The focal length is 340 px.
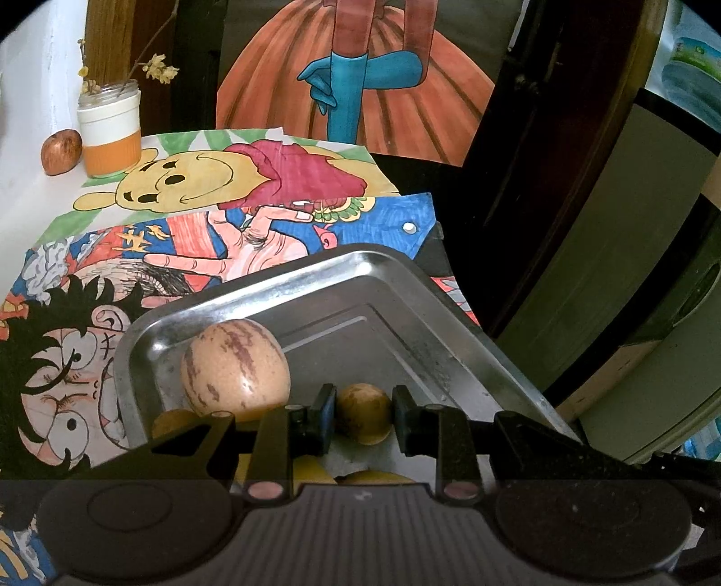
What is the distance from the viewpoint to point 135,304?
185mm

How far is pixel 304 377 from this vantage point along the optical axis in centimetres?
17.7

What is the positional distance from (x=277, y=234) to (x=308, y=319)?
78 mm

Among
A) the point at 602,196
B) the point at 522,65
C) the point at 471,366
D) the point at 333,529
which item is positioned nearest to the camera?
the point at 333,529

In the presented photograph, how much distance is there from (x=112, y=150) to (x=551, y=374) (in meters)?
0.920

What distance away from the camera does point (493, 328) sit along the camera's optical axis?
2.956 feet

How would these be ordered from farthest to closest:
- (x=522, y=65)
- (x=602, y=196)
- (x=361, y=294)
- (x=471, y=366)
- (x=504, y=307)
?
(x=504, y=307) → (x=522, y=65) → (x=602, y=196) → (x=361, y=294) → (x=471, y=366)

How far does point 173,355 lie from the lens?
0.167m

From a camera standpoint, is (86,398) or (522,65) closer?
(86,398)

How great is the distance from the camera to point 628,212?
474 mm

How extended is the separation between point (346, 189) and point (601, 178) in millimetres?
561

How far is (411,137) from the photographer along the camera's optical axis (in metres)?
0.690

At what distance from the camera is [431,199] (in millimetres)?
272

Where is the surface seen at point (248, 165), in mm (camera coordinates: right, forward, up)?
(-134, 342, 171)

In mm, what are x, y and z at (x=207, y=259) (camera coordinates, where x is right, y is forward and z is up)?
(-111, 218, 38)

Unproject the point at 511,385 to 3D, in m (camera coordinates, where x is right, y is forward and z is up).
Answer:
(0.088, 0.182, -0.043)

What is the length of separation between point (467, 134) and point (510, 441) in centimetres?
81.6

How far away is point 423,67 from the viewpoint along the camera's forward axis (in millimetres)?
560

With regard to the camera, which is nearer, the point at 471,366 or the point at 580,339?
the point at 471,366

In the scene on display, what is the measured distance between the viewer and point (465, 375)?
0.195m

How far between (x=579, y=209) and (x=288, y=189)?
62.2 cm

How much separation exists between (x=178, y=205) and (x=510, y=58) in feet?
2.541

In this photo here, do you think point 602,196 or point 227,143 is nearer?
point 227,143
